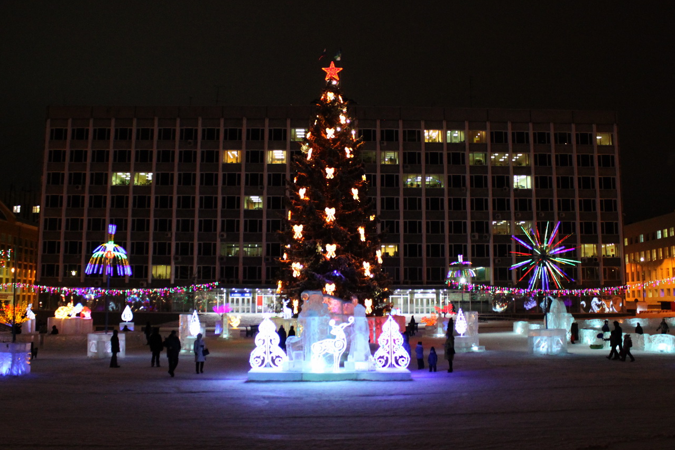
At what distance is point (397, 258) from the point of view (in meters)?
68.4

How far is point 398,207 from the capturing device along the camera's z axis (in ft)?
228

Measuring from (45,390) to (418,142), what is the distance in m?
58.4

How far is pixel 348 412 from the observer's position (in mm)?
12414

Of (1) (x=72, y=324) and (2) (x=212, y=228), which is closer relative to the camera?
(1) (x=72, y=324)

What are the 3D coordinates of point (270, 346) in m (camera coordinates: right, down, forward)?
(-1.86, 3.38, 17.64)

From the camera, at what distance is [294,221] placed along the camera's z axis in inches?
1217

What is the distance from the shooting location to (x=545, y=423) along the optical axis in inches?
436

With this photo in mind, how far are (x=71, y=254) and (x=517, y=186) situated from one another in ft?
162

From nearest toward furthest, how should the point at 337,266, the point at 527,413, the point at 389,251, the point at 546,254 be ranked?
the point at 527,413 < the point at 337,266 < the point at 546,254 < the point at 389,251

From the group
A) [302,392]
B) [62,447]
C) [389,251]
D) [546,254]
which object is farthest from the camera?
[389,251]

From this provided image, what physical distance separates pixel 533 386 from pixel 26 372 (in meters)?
15.1

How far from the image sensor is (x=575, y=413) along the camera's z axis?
12130 mm

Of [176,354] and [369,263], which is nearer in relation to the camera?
[176,354]

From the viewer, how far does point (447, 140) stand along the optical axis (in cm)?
7076

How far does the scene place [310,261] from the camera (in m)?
30.2

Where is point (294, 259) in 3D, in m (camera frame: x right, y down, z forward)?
(-2.10, 1.68, 30.76)

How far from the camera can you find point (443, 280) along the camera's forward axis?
6819 centimetres

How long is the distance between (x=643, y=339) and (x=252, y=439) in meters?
22.2

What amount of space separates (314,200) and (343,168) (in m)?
2.18

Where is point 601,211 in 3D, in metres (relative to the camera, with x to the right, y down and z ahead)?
(29.52, -1.57, 70.41)

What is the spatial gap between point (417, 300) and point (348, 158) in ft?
124

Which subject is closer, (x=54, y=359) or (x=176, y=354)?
(x=176, y=354)
